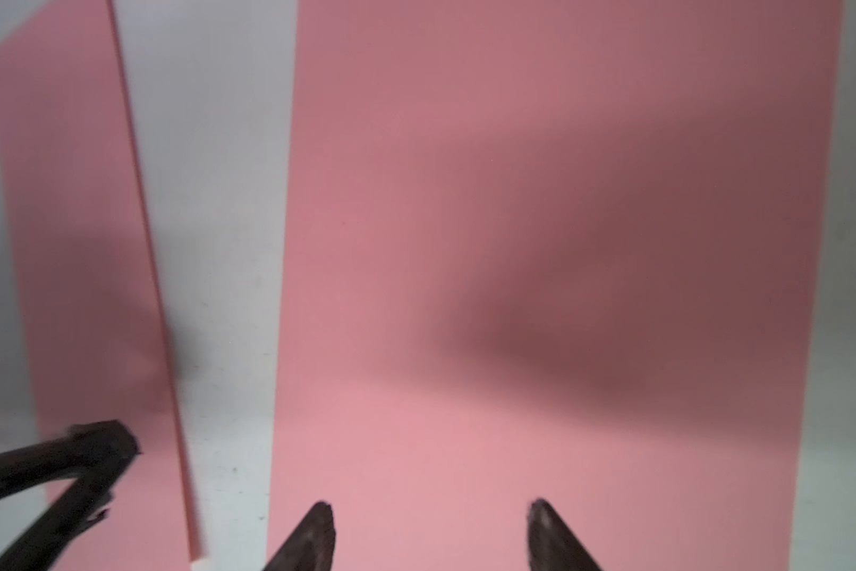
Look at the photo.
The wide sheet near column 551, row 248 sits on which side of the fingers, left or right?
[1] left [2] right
[2]
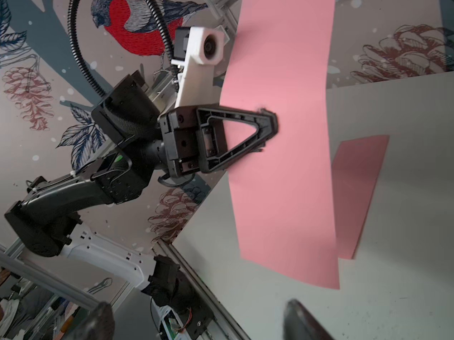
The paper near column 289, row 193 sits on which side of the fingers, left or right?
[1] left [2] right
[2]
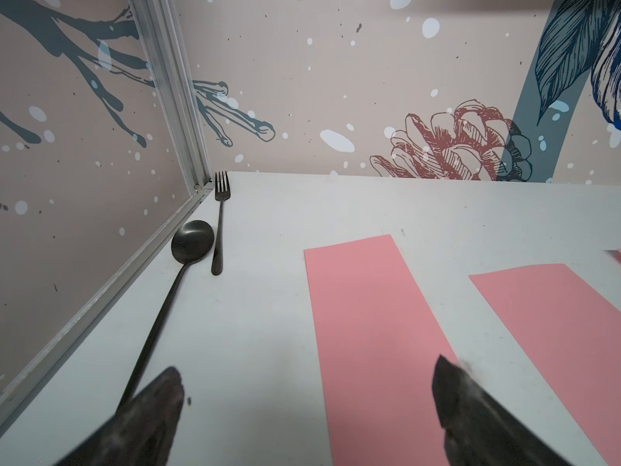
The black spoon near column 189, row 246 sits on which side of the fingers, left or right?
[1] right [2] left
[2]
